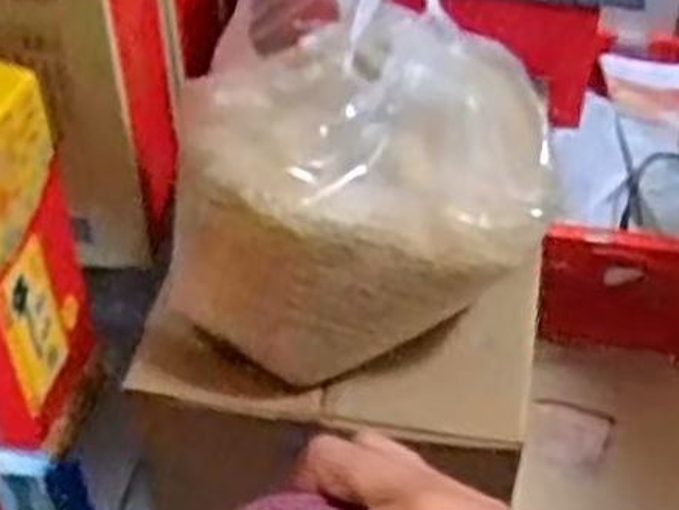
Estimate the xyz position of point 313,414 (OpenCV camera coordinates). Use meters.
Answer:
(-0.016, 0.097, 0.665)

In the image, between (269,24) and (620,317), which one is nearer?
(269,24)

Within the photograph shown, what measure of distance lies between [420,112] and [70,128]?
0.243m

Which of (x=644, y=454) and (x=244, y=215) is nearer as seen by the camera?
(x=244, y=215)

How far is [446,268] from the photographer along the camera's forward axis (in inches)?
25.11

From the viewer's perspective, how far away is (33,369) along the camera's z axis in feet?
2.152

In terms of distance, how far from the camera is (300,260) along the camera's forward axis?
24.66 inches

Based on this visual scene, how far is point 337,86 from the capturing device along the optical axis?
683 millimetres

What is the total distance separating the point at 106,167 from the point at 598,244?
1.100 metres

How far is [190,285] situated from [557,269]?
1185mm

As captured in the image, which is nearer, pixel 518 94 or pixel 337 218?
pixel 337 218

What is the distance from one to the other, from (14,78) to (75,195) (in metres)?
0.220

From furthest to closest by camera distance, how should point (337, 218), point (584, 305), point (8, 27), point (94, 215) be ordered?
1. point (584, 305)
2. point (94, 215)
3. point (8, 27)
4. point (337, 218)

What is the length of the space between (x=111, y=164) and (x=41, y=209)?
14.5 cm

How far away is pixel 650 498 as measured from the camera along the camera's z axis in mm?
1971

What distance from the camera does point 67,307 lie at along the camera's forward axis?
0.695m

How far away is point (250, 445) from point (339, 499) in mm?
321

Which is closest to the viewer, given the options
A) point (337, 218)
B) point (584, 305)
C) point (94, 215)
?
point (337, 218)

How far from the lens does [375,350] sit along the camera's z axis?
661 mm

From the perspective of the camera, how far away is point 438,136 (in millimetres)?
679

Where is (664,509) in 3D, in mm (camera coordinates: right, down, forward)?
(595, 466, 1976)

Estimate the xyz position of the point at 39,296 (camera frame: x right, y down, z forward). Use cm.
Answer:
(-17.7, 2.4, 65.3)

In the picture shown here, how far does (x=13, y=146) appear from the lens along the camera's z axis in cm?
58.9
